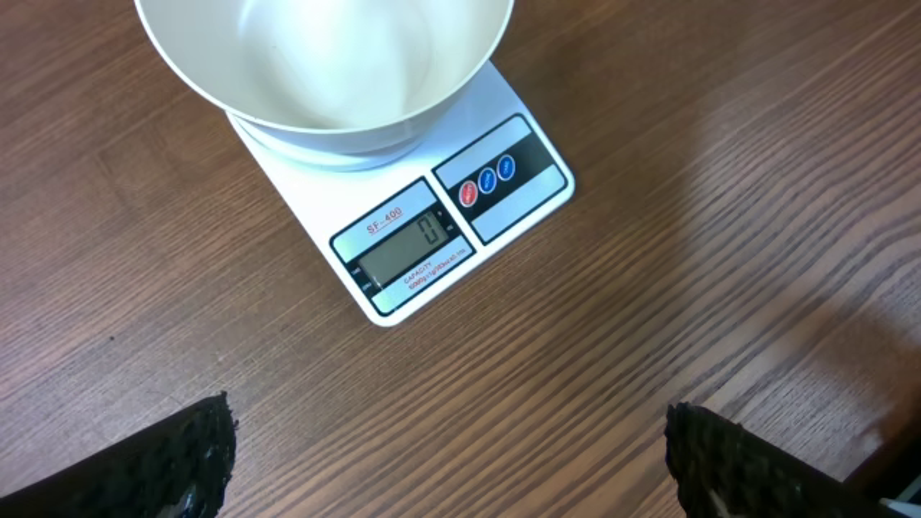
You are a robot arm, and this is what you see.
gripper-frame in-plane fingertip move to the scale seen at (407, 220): left: 31 millimeters / down: 27 millimeters
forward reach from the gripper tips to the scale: 184 millimeters
